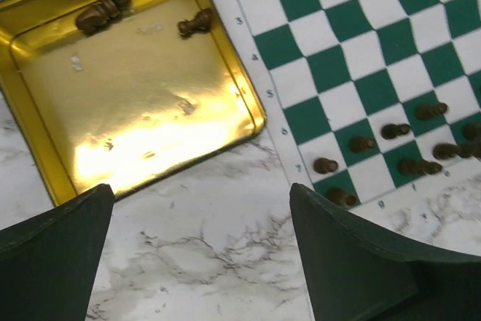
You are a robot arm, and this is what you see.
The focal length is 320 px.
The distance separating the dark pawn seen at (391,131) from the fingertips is 22.2 centimeters.
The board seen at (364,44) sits 24.3 centimeters from the gripper's fingertips.
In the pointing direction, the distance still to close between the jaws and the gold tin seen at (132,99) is 13.5 centimeters.
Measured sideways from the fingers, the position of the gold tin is 6.6 centimeters left.
